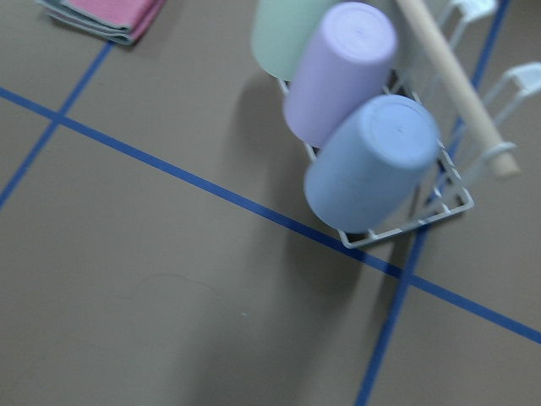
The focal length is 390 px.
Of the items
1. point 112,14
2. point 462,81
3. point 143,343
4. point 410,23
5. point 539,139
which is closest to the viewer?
point 462,81

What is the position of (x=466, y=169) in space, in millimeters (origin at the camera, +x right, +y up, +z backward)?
(198, 32, -395)

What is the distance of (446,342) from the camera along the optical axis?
1.152ft

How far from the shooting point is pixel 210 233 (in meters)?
0.39

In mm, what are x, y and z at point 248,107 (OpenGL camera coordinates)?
(-24, 104, -433)

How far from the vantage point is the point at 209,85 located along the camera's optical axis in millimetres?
445

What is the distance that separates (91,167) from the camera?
0.42m

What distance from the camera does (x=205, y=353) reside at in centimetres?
35.9

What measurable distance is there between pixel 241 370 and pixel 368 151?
0.23 meters

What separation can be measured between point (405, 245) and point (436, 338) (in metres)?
0.09

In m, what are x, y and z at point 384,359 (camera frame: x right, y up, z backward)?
(0.102, -0.142, -0.349)

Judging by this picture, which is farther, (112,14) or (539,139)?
(112,14)

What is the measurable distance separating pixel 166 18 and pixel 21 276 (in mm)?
333

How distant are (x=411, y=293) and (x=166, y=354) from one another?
0.23 m

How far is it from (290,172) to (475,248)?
194 mm

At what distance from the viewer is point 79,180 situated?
0.42 metres

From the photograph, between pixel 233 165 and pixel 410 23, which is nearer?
pixel 410 23

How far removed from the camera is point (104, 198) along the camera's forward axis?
410mm

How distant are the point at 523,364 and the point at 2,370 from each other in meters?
0.47

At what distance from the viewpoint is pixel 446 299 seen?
361 mm

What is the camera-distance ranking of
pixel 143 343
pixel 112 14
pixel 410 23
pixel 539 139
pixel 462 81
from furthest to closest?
1. pixel 112 14
2. pixel 539 139
3. pixel 143 343
4. pixel 410 23
5. pixel 462 81

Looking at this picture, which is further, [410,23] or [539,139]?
[539,139]

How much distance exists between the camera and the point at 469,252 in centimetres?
37.3
